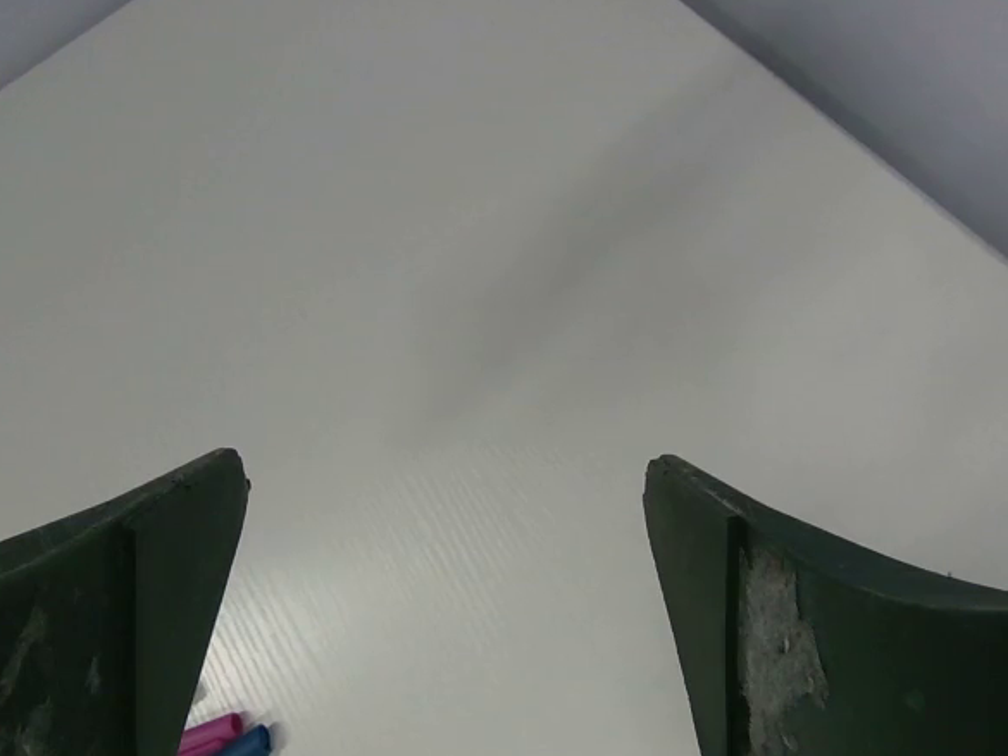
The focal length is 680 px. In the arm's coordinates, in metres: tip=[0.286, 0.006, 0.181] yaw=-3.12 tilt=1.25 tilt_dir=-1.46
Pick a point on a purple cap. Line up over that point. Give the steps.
Purple cap: pixel (209, 737)
Where the gripper would land: (554, 552)
Error right in the picture ≈ -0.157 m
Error up in the picture ≈ -0.081 m
Picture right, in the arm's axes = (cos(yaw), sin(yaw)) = (cos(-3.12), sin(-3.12)) = (-1.000, -0.022)
Picture up, in the arm's axes = (-sin(yaw), cos(yaw)) = (0.022, -1.000)
Move = error right × picture right + error up × picture up = -0.157 × (-1.000, -0.022) + (-0.081) × (0.022, -1.000) = (0.155, 0.084) m
Goal = tip + move = (0.286, 0.006) + (0.155, 0.084) = (0.441, 0.090) m
Distance to move = √(0.155² + 0.084²) = 0.176 m
Lined up to begin with (within 0.02 m)? 0.176 ≥ 0.02, so no
